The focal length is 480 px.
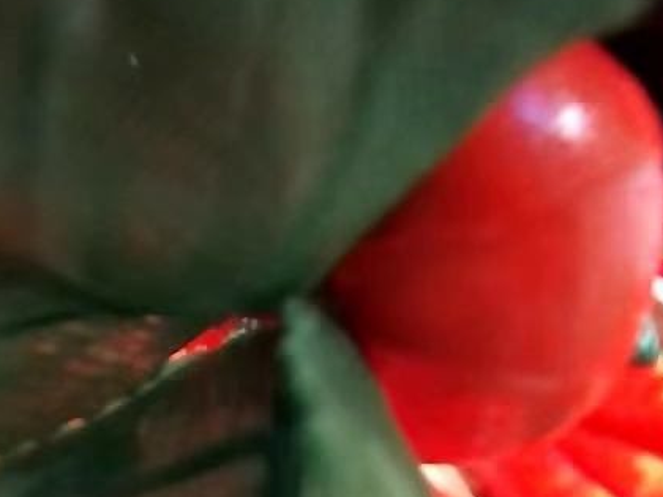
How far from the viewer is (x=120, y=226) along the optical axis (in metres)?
0.061

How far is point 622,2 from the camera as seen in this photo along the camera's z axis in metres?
0.067

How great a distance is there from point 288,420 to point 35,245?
0.041 metres

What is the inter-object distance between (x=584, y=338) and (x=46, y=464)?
88 millimetres

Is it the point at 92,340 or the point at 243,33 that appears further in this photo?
the point at 92,340

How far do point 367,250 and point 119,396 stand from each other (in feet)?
0.157

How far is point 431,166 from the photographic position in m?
0.069

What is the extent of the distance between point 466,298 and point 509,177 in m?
0.019

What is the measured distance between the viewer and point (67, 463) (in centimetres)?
7.4

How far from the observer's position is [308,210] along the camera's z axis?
0.066 meters

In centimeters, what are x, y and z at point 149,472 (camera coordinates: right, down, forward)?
(-2.8, 3.4, 7.0)

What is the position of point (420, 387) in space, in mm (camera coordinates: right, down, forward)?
(16, 24, 81)

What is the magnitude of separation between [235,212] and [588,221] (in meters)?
0.049

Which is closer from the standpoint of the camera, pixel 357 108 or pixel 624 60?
pixel 357 108

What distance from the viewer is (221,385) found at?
3.04 inches

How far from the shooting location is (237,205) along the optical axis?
63 mm

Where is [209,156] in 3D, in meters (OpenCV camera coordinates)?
(-0.015, -0.011, 0.060)

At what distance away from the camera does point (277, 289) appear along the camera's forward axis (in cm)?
7.6

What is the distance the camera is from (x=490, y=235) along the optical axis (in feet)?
0.225

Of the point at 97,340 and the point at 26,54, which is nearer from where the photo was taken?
the point at 26,54
